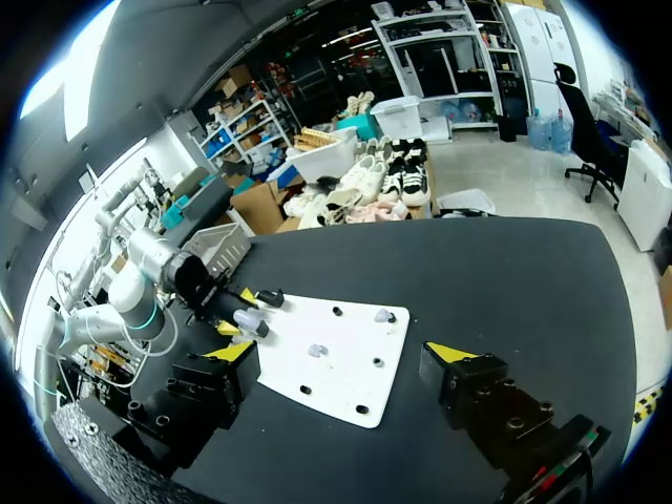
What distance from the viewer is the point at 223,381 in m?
0.062

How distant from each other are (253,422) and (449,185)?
1.980m

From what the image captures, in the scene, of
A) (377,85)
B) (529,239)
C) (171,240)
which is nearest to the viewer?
(529,239)

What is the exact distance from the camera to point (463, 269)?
11.21 inches

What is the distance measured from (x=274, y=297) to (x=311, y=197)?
81.4 cm

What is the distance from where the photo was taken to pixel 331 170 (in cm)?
121.1

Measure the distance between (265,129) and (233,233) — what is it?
11.694 ft

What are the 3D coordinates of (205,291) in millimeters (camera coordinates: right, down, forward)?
(-242, 50, 342)

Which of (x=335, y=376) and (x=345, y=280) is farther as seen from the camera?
(x=345, y=280)

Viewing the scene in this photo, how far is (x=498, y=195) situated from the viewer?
4.418 feet

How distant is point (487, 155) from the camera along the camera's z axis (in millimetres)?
1729

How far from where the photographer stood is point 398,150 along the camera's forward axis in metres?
1.040

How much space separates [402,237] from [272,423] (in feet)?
1.194

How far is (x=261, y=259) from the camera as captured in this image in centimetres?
52.2

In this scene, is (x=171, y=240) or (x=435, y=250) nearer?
(x=435, y=250)

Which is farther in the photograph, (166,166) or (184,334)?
(166,166)

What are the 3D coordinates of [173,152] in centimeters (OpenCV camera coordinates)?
(-360.9, -240.2, 333.0)

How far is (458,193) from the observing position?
57.63 inches

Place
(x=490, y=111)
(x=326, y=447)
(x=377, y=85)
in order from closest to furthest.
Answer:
(x=326, y=447) → (x=490, y=111) → (x=377, y=85)

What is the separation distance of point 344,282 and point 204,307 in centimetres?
25.0

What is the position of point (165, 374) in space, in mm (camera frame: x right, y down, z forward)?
(-456, 288, 387)

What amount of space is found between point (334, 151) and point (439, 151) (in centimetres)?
168.5

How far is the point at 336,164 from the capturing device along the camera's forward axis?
45.80 inches
